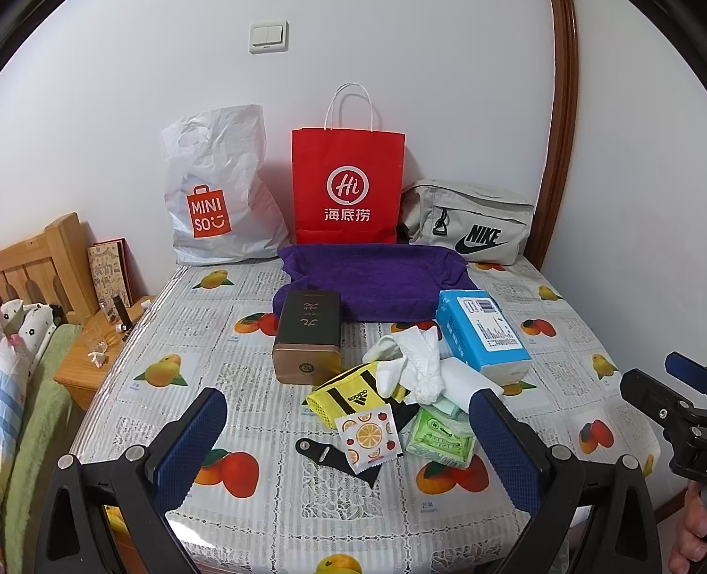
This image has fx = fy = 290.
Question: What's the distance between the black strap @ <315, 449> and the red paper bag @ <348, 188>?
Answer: 48.6 cm

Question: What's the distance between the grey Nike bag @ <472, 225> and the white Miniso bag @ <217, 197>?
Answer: 53.9 cm

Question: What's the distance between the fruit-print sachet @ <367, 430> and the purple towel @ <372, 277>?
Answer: 33.9 cm

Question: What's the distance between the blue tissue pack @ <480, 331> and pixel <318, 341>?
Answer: 21.7 cm

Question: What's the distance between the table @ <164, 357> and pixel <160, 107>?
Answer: 62.5 cm

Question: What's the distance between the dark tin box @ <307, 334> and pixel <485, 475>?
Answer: 26.6 cm

